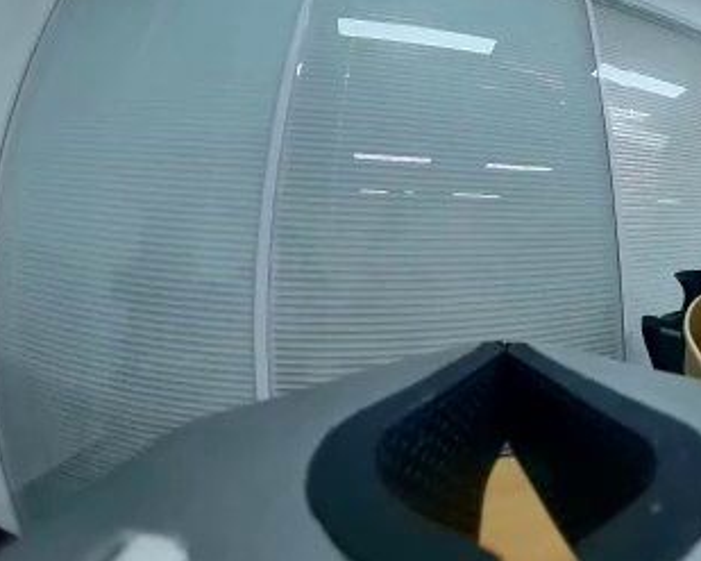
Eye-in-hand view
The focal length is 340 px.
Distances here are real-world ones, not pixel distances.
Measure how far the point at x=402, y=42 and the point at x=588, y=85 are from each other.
26.7 inches.

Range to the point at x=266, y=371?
37.9 inches.

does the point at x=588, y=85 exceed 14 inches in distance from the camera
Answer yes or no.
Yes.

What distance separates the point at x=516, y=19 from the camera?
33.8 inches.

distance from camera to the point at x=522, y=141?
34.6 inches.

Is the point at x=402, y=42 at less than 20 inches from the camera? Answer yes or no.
No.

